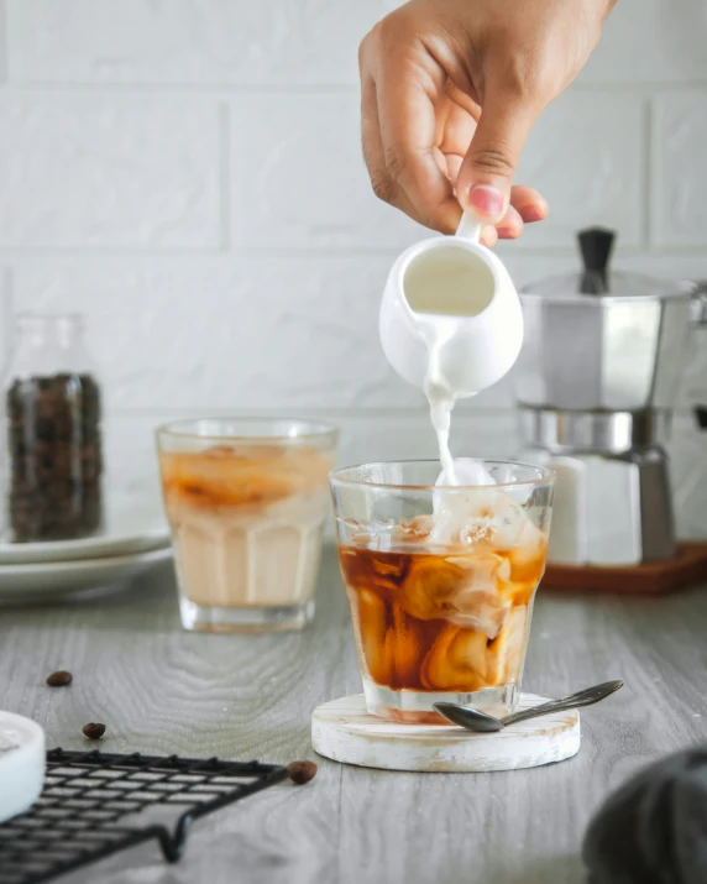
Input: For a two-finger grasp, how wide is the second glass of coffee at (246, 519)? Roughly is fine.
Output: 74mm
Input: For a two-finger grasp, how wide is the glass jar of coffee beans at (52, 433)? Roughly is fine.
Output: 48mm
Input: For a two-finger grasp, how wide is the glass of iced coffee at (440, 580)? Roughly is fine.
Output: 96mm
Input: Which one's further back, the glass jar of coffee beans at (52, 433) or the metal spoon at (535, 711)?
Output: It would be the glass jar of coffee beans.
